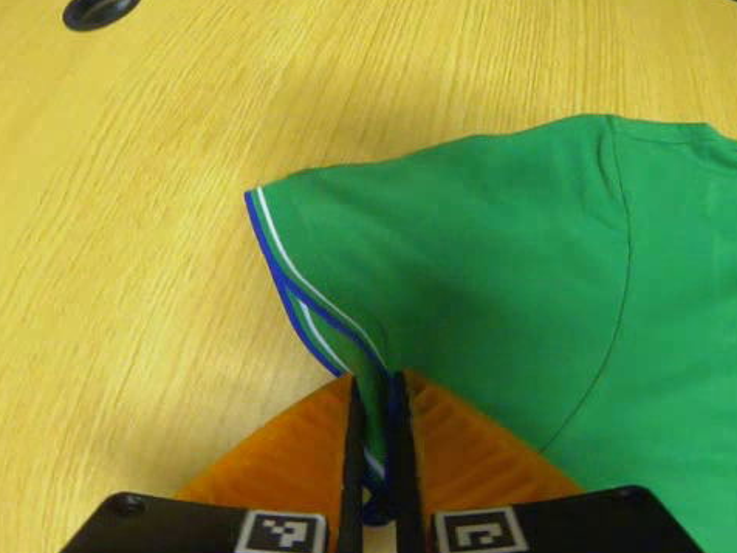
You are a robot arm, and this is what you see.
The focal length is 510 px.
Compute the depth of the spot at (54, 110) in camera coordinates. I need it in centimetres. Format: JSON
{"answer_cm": 18.6}
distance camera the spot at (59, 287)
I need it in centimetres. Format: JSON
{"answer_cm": 15.8}
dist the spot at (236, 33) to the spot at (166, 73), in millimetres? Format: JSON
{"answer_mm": 40}
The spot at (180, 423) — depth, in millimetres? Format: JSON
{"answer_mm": 144}
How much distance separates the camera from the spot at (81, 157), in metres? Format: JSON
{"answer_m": 0.177}
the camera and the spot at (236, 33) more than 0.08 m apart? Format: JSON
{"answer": true}
